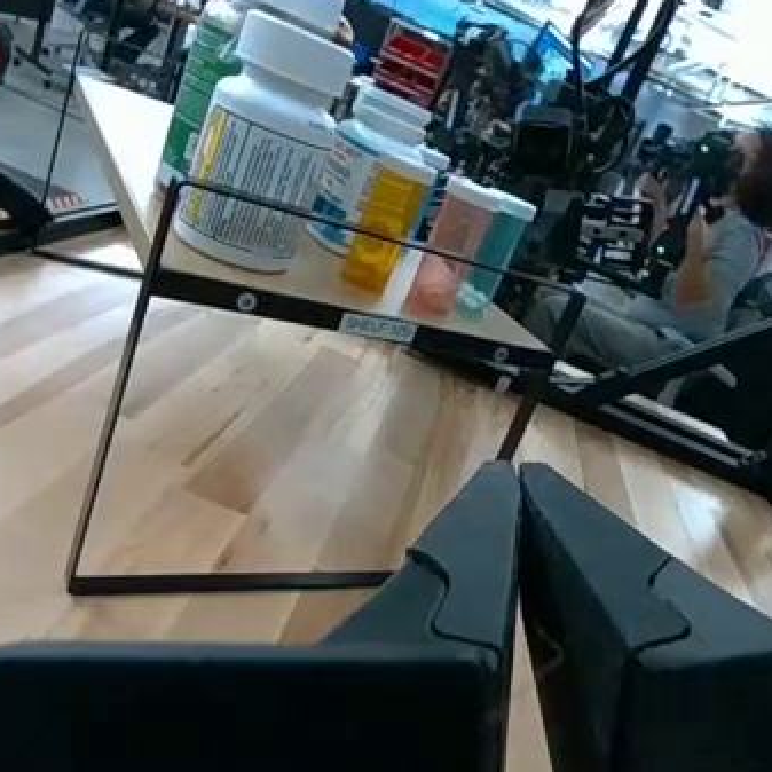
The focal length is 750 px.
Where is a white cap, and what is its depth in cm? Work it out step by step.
Position in the image: (305, 58)
Endpoints: (242, 31), (349, 77)
Apparent size = √((349 − 242)² + (77 − 31)²) = 116 px
True size ≈ 4.2 cm
Depth = focal length × true size ÷ apparent size = 750 × 4.2 ÷ 116 = 27.2 cm
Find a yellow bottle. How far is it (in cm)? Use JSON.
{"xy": [402, 179], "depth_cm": 32.6}
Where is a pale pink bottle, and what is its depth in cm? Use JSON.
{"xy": [468, 207], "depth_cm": 34.3}
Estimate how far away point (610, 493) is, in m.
0.63
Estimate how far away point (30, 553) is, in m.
0.32
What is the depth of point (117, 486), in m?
0.38
